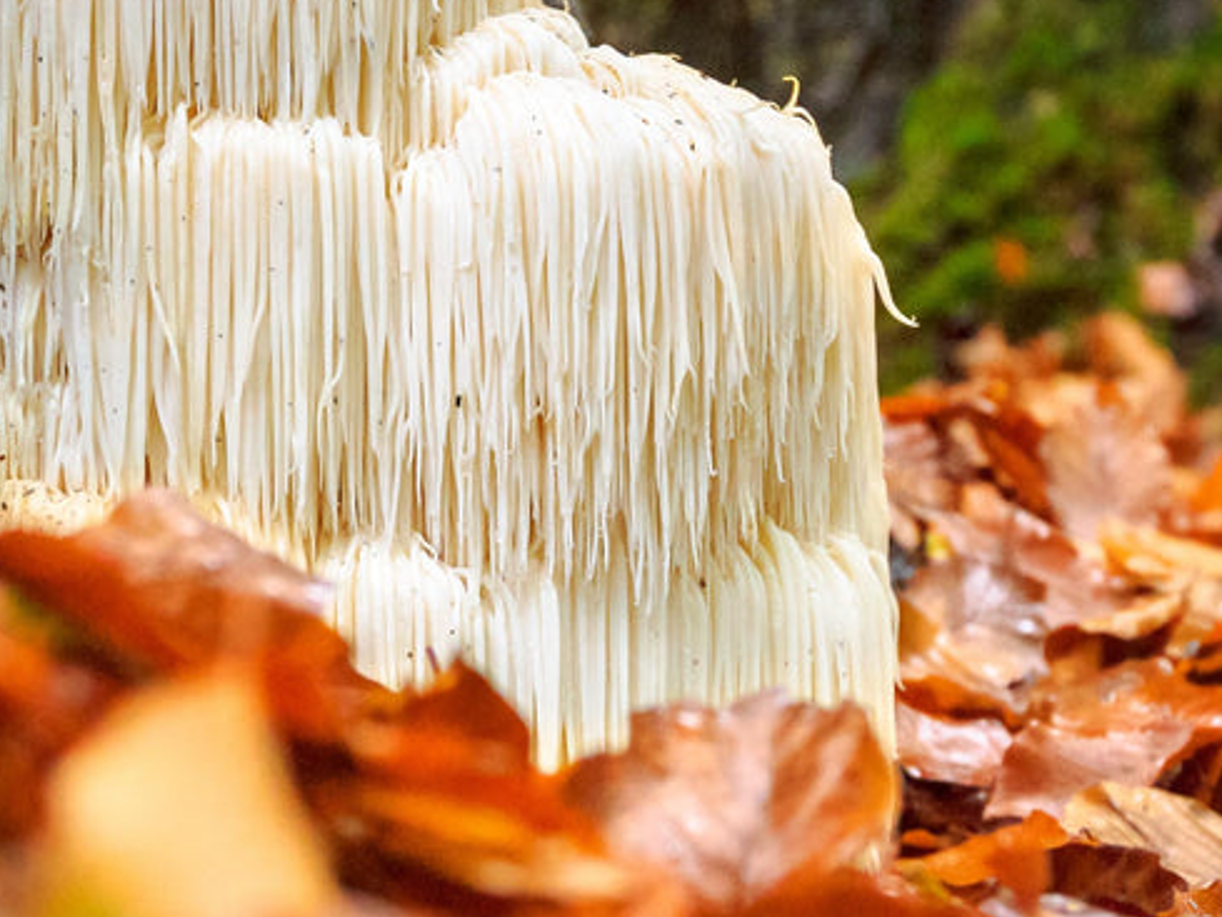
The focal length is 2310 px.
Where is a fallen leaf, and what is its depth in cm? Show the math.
Position in the image: (740, 795)
Opposite edges: (568, 798), (893, 790)
Size in pixels = sqrt((893 - 568)**2 + (798 - 790)**2) = 325 px
Actual size ~ 5.9 cm
Distance from the camera = focal length * actual size / size in pixels = 2310 * 5.9 / 325 = 41.9 cm
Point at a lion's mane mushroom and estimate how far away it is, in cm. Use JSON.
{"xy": [398, 271], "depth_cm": 52.4}
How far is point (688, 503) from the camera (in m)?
0.531
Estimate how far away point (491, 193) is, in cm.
51.9
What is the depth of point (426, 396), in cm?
52.0
